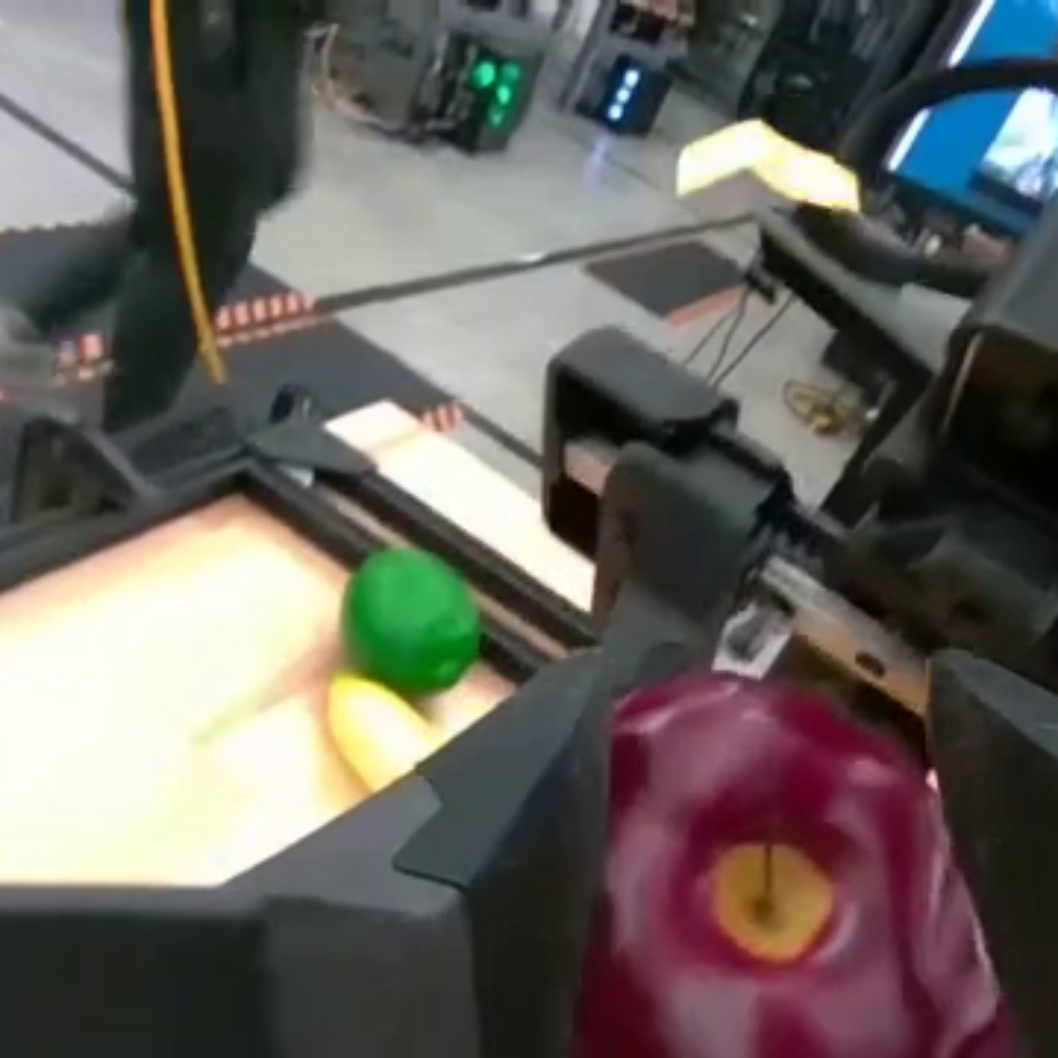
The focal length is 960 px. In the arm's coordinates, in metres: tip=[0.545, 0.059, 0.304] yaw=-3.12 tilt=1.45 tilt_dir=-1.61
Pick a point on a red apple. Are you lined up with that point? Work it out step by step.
Red apple: at (789, 936)
Where the gripper would land, going straight down: (751, 720)
Offset right in the image ≈ 0.010 m
Offset up in the image ≈ -0.018 m
Image right, in the arm's axes = (cos(yaw), sin(yaw)) = (cos(-3.12), sin(-3.12)) = (-1.000, -0.022)
Image up, in the arm's axes = (-sin(yaw), cos(yaw)) = (0.022, -1.000)
Move = offset right × image right + offset up × image up = 0.010 × (-1.000, -0.022) + (-0.018) × (0.022, -1.000) = (-0.010, 0.018) m
New position = tip + move = (0.545, 0.059) + (-0.010, 0.018) = (0.535, 0.077) m
Length of the move = √((-0.010)² + 0.018²) = 0.021 m
Lined up (within 0.02 m)? 0.021 ≥ 0.02, so no
